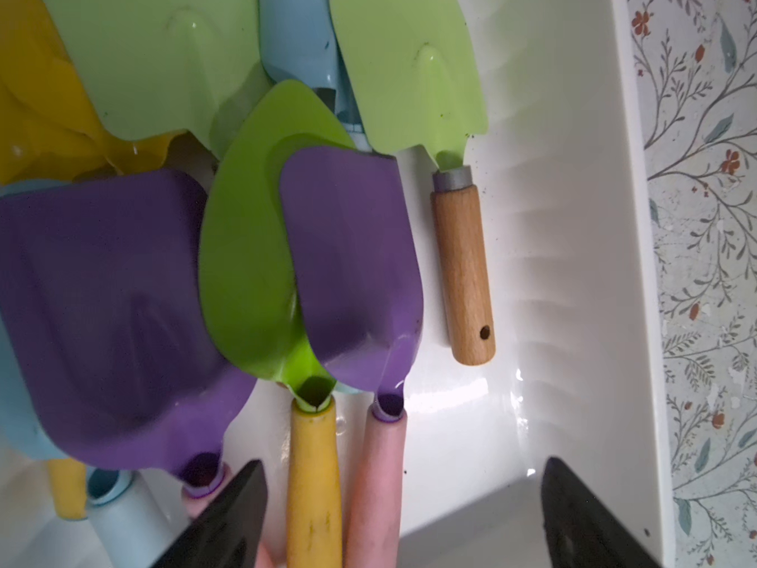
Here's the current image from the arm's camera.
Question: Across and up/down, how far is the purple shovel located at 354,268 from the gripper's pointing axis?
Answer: 17 millimeters left, 27 millimeters up

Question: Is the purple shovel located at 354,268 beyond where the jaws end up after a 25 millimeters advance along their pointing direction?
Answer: Yes

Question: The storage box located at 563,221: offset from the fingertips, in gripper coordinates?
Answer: 71 millimeters right, 29 millimeters up, 93 millimeters forward

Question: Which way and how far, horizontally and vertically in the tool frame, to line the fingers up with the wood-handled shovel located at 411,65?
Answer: 4 millimeters right, 87 millimeters up

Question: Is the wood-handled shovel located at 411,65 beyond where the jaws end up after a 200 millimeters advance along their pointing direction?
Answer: No

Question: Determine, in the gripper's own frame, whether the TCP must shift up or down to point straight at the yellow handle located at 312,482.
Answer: Down

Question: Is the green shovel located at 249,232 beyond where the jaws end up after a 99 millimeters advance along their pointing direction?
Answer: No

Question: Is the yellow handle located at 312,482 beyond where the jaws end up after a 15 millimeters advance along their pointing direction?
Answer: Yes

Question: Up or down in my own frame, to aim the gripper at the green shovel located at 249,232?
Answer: Up

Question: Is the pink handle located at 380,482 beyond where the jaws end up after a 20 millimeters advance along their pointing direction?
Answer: Yes

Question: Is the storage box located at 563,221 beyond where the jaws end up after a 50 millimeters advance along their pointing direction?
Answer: Yes

